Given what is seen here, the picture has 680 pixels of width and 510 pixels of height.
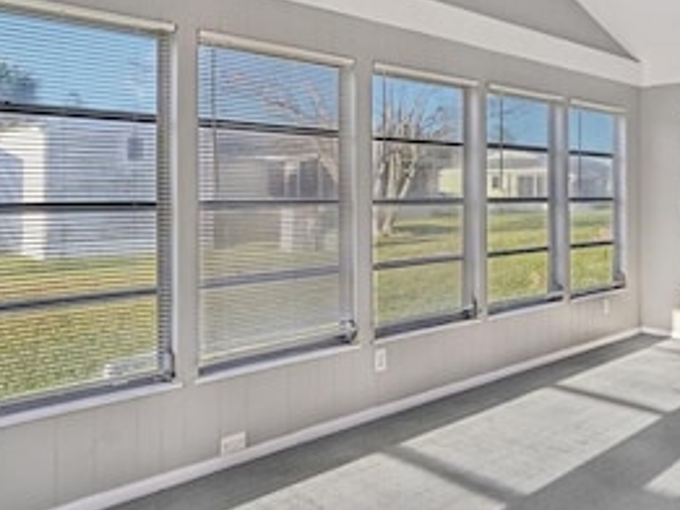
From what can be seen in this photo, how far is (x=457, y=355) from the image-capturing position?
558 centimetres

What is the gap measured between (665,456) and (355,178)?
2537mm

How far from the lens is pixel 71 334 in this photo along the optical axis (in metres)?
3.85

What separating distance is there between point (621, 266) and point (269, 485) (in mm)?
4489

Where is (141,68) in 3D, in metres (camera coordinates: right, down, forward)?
(-0.98, -0.96, 3.91)

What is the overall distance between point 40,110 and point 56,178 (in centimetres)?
32

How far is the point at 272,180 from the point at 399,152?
1073 millimetres

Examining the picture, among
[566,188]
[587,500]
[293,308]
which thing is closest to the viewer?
[587,500]

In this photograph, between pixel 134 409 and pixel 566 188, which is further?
pixel 566 188

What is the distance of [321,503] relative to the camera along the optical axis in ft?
12.5

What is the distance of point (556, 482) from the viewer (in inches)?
153

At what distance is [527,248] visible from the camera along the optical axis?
6.11 metres

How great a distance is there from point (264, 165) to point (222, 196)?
333mm

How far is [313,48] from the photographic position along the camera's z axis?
4.52 m

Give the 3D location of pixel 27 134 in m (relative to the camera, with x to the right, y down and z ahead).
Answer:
(-1.38, -0.57, 3.60)

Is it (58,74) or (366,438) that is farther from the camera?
(366,438)

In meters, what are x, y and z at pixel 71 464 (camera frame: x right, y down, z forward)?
(-1.21, 0.96, 3.83)

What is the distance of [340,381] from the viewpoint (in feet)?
15.9

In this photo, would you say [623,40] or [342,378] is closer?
[342,378]

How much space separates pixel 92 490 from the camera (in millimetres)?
3904

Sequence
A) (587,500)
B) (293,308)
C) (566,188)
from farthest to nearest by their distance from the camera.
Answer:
(566,188), (293,308), (587,500)

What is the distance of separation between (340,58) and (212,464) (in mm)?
2483

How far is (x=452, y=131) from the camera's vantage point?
545 cm
